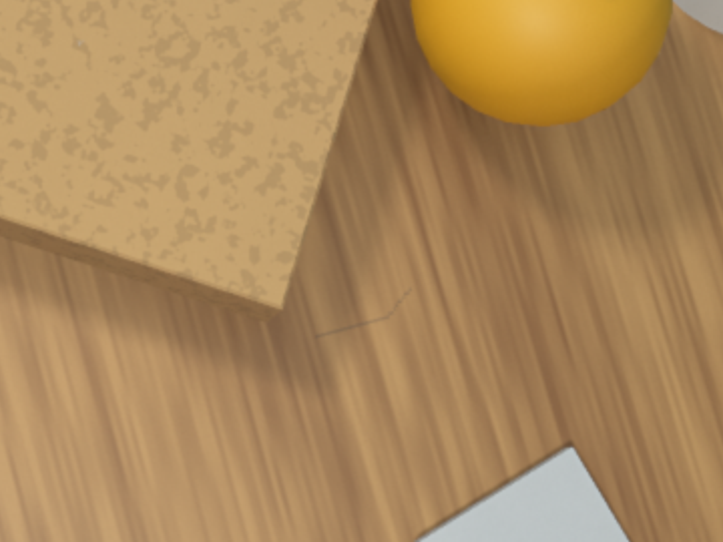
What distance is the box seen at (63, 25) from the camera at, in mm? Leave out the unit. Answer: 452
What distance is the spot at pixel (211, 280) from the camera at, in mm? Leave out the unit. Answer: 451
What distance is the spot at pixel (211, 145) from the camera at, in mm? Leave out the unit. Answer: 455
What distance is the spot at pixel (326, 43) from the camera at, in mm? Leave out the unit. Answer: 464
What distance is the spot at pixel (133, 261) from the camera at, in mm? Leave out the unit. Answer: 450
